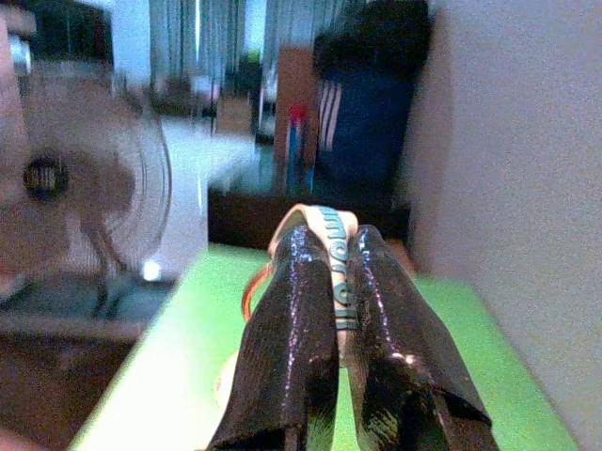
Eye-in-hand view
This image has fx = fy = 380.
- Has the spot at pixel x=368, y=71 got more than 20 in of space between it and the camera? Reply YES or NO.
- YES
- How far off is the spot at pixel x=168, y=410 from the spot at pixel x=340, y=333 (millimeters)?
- approx. 319 mm
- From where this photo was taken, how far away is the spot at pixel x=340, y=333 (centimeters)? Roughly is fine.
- approx. 8 cm
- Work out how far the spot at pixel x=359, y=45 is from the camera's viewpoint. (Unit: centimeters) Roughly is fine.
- approx. 93 cm
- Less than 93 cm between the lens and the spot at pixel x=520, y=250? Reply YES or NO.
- YES
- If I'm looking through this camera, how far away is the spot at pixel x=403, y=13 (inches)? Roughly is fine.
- approx. 35 in
